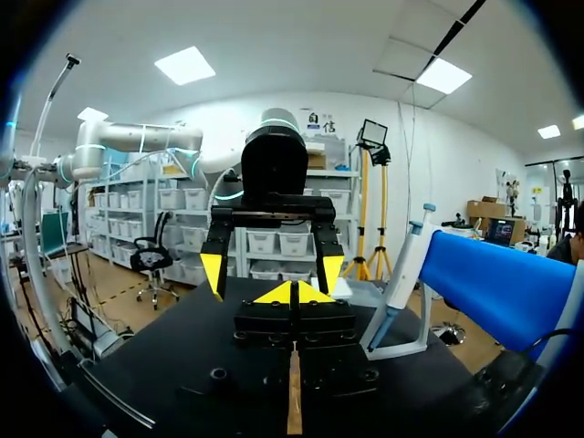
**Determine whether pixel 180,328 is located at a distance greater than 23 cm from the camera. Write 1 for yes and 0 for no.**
1

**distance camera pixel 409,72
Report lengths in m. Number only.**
1.508

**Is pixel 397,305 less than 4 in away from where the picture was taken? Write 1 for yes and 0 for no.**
0

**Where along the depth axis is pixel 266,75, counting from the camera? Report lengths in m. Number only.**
1.947

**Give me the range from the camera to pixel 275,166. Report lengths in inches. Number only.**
7.3

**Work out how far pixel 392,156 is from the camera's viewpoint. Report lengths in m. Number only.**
2.265

